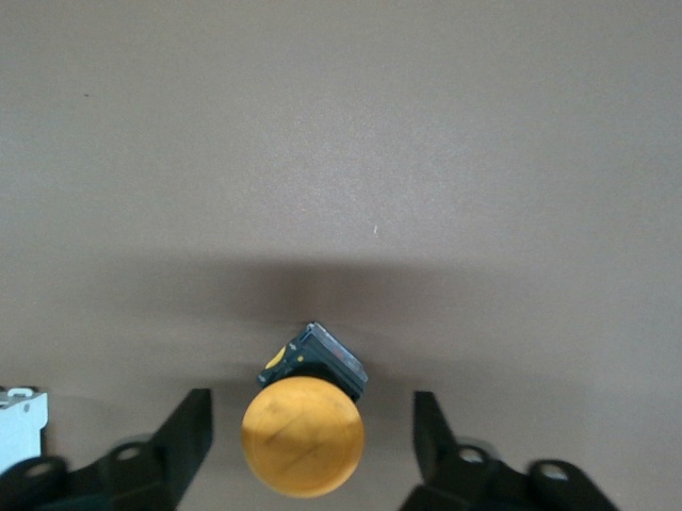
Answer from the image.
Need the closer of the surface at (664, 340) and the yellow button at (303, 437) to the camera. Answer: The yellow button at (303, 437)
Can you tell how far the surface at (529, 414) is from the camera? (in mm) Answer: 205 millimeters
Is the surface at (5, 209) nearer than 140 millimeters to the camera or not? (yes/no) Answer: No
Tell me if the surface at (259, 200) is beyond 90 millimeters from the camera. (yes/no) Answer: Yes
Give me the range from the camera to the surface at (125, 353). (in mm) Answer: 204 millimeters
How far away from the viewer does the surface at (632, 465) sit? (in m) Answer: 0.207 meters
